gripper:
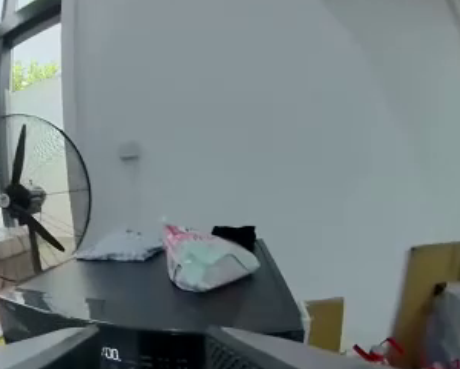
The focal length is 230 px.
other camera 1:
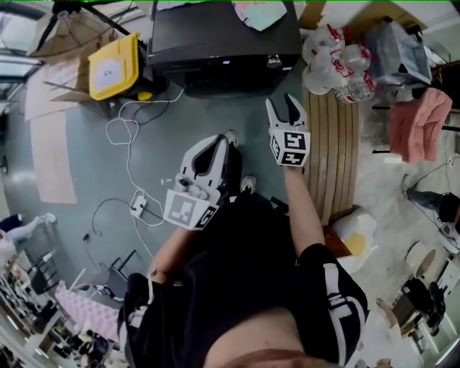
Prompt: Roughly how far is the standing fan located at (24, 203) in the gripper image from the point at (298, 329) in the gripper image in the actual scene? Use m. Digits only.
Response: 1.182

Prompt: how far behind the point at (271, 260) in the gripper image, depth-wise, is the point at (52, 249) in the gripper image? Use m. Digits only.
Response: 0.328

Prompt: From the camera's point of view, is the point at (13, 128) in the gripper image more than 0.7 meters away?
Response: Yes

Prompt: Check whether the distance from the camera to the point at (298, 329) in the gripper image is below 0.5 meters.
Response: Yes

